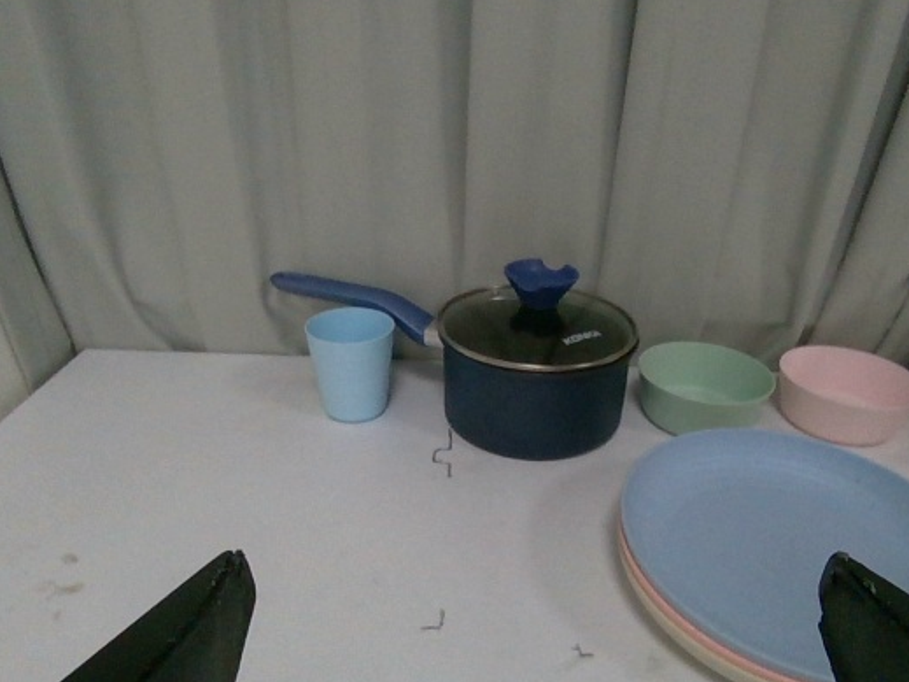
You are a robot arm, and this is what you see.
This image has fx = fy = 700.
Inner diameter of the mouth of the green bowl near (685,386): 11.2 cm
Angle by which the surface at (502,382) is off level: 84°
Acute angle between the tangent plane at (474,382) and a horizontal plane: 84°
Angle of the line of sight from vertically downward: 65°
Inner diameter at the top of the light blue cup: 7.1 cm
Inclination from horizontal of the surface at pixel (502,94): 84°
